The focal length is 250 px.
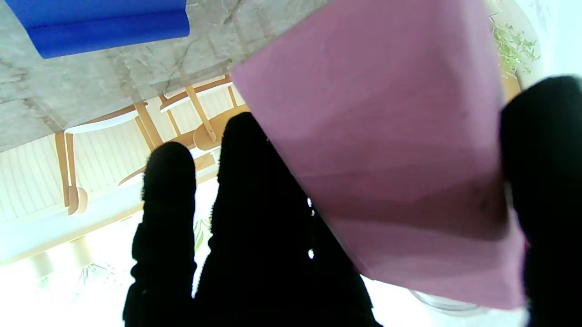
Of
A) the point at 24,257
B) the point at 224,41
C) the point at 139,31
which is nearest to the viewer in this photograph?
the point at 139,31

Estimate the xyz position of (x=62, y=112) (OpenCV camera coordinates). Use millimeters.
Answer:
(-320, -76, 352)

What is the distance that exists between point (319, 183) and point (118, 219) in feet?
1.504

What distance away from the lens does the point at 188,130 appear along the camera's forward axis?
44.8 cm

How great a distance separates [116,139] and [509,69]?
0.801 m

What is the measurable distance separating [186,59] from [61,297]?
0.430 meters

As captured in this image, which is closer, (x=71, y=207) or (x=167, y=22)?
(x=167, y=22)

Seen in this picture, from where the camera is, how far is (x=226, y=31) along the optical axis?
31.0cm

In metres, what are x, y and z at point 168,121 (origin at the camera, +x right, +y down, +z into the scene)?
(-0.213, -0.081, 0.451)

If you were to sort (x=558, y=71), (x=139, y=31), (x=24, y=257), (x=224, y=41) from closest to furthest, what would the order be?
(x=139, y=31) → (x=224, y=41) → (x=24, y=257) → (x=558, y=71)

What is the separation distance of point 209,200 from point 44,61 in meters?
0.272

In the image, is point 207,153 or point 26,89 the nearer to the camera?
point 26,89

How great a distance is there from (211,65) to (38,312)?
482 millimetres

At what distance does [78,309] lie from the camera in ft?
1.304

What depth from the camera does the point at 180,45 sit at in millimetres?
302

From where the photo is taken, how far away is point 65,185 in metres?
0.419

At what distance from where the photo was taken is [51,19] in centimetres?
16.6

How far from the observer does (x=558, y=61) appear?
1.859ft

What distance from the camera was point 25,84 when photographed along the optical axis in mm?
247

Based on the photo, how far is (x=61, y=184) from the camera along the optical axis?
1.371ft

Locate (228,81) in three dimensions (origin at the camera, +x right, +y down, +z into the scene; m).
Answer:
(-0.107, -0.159, 0.468)

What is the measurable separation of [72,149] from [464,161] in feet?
1.827
